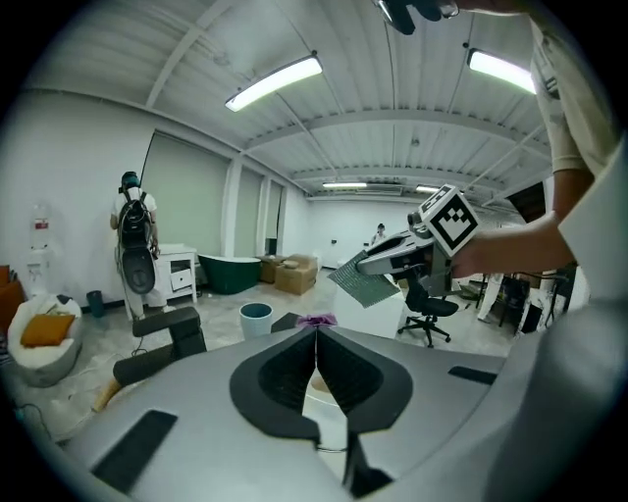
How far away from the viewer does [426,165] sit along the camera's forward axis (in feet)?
8.350

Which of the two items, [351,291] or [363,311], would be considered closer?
[351,291]

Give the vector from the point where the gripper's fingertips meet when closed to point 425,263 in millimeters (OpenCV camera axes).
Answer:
(155, -37, 77)

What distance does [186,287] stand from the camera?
5.585 feet

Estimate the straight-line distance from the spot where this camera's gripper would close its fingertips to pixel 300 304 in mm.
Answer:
2425

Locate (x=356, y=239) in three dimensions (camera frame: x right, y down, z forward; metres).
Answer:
(1.431, -0.424, 4.870)

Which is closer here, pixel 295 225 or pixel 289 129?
pixel 289 129

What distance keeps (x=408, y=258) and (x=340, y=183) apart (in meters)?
4.126

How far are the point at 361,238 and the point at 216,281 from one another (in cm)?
426.0

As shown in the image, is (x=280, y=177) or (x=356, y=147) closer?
(x=356, y=147)

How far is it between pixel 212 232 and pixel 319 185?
3.610 m

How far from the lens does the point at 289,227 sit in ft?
15.337

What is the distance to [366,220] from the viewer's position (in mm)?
4700

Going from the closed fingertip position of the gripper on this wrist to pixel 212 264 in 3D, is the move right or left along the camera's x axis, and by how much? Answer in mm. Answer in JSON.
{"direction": "left", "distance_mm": 1592}

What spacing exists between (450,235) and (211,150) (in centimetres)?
346.2

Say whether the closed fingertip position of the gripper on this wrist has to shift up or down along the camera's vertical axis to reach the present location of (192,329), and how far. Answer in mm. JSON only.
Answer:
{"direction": "down", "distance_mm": 61}

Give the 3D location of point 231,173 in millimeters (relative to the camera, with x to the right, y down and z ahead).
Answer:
(-1729, -1651, 2616)

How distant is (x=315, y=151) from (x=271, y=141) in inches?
39.71

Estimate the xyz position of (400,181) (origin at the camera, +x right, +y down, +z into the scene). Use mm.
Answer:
(2416, -1974, 3556)

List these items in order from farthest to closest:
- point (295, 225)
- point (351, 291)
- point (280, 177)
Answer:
1. point (295, 225)
2. point (280, 177)
3. point (351, 291)

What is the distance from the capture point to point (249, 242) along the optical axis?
349.1 centimetres

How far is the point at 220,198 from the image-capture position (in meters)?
2.627

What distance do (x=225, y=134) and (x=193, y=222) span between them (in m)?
1.709

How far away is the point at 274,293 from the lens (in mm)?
2682

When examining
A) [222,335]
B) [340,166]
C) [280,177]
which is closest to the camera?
[222,335]

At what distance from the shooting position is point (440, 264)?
16.3 cm

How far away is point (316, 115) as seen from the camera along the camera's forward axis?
1.771 metres
